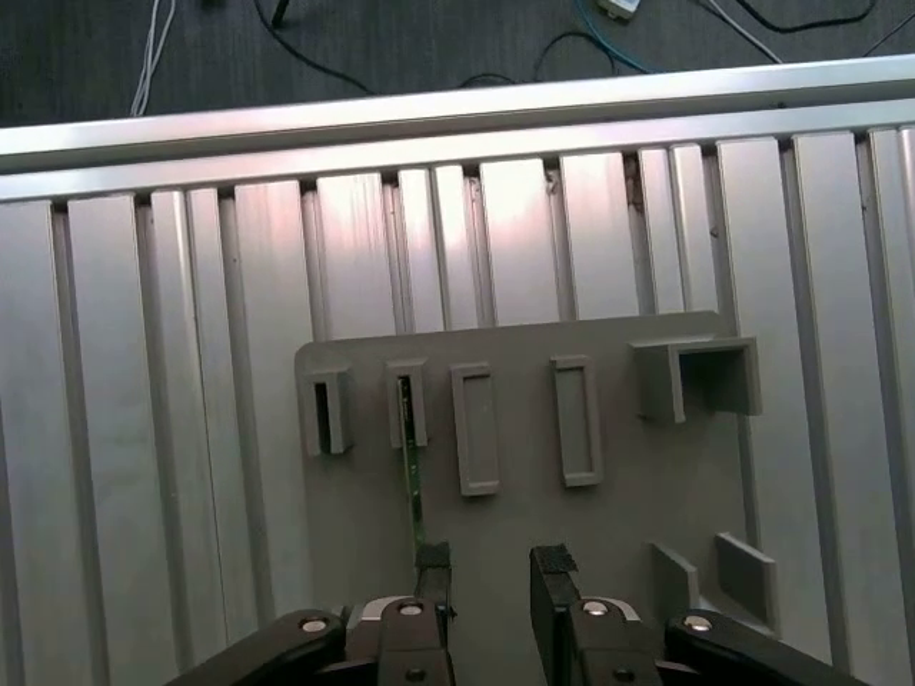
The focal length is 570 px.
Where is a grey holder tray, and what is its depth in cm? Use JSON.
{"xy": [579, 435], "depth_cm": 25.9}
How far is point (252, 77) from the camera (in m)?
1.102
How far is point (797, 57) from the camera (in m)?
1.158
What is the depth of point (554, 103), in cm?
27.6
